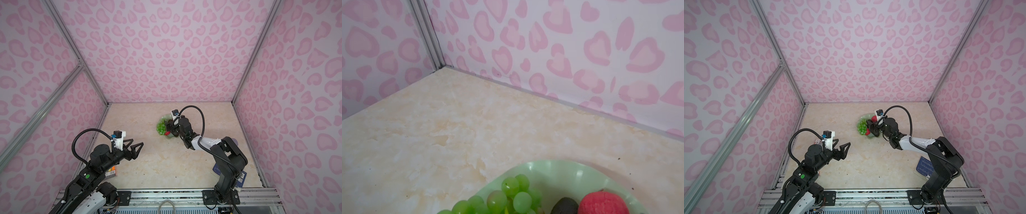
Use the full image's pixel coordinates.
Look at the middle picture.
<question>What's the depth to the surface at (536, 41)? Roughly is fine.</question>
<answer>~45cm</answer>
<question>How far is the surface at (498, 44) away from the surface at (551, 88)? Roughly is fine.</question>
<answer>~18cm</answer>
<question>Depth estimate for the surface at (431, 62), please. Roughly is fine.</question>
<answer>~73cm</answer>
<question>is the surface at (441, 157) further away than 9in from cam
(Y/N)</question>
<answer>Y</answer>
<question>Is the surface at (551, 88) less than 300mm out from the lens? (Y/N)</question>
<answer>N</answer>
